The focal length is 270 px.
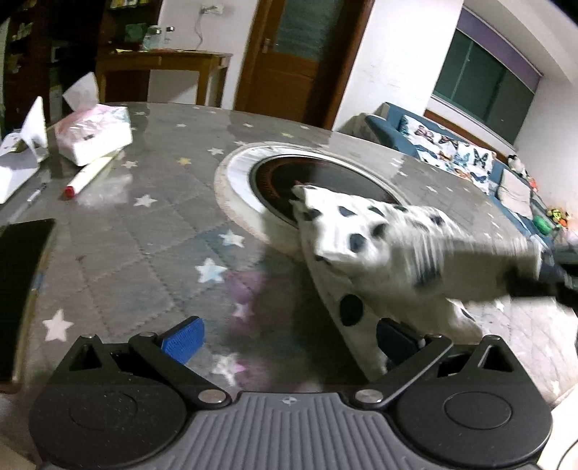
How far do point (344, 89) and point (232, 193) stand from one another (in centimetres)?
210.0

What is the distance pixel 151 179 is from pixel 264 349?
0.240 m

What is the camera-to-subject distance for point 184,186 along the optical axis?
286mm

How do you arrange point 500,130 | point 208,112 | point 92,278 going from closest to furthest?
point 92,278, point 208,112, point 500,130

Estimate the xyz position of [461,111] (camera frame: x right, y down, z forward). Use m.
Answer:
(1.951, -1.637, 2.296)

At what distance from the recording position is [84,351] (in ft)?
0.225

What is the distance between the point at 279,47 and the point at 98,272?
244.8cm

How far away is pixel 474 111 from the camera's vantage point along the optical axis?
2.451 meters

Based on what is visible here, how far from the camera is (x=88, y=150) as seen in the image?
24.0 centimetres

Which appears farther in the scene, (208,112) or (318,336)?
(208,112)

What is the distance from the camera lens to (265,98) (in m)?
2.111

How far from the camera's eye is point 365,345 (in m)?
0.173

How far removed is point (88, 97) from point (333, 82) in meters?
2.330

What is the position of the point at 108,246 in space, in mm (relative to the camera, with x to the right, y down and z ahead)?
(-157, -7, 193)

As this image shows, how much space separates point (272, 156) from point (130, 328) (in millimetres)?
342

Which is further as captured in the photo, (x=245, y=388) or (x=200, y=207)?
(x=200, y=207)

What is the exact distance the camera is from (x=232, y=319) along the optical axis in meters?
0.179

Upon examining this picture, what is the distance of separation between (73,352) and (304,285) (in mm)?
178

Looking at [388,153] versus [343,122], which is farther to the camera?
[343,122]

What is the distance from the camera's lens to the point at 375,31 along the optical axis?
4.987 ft

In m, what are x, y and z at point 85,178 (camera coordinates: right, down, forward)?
(-0.237, -0.087, 0.234)

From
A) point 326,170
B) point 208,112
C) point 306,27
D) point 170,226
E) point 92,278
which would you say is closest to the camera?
point 92,278

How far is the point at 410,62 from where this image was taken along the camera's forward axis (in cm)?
167.9
